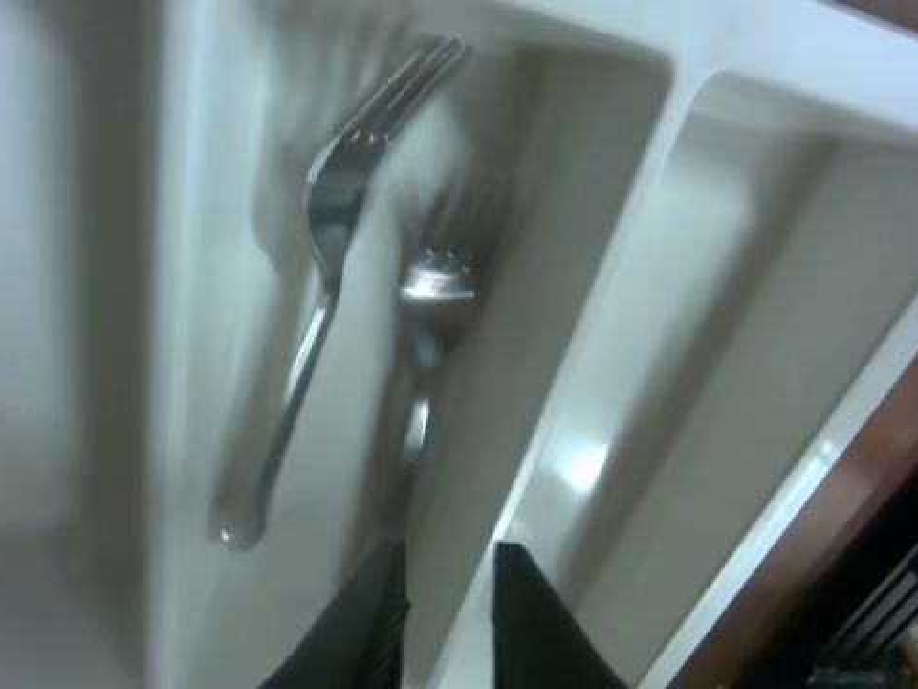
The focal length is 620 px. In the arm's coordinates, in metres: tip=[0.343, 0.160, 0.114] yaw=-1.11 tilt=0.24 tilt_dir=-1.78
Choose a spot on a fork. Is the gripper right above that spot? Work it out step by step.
Fork: pixel (349, 159)
Going straight down, the gripper lands at: (375, 247)
Gap right in the image ≈ -0.005 m
Gap up in the image ≈ 0.027 m
Image right, in the arm's axes = (cos(yaw), sin(yaw)) = (cos(-1.11), sin(-1.11)) = (0.445, -0.896)
Image up, in the arm's axes = (-sin(yaw), cos(yaw)) = (0.896, 0.445)
Move = gap right · image right + gap up · image up = -0.005 · (0.445, -0.896) + 0.027 · (0.896, 0.445) = (0.022, 0.016) m
Goal = tip + move = (0.343, 0.160) + (0.022, 0.016) = (0.365, 0.176) m
Distance to move = √(0.022² + 0.016²) = 0.027 m
Lined up (within 0.02 m)? 0.027 ≥ 0.02, so no
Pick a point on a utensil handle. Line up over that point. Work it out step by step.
Utensil handle: pixel (243, 496)
Going straight down, the gripper lands at: (375, 247)
Gap right in the image ≈ -0.057 m
Gap up in the image ≈ -0.100 m
Image right, in the arm's axes = (cos(yaw), sin(yaw)) = (cos(-1.11), sin(-1.11)) = (0.445, -0.896)
Image up, in the arm's axes = (-sin(yaw), cos(yaw)) = (0.896, 0.445)
Move = gap right · image right + gap up · image up = -0.057 · (0.445, -0.896) + (-0.100) · (0.896, 0.445) = (-0.115, 0.007) m
Goal = tip + move = (0.343, 0.160) + (-0.115, 0.007) = (0.228, 0.167) m
Distance to move = √((-0.115)² + 0.007²) = 0.115 m
Lined up before the move (within 0.02 m)? 0.115 ≥ 0.02, so no
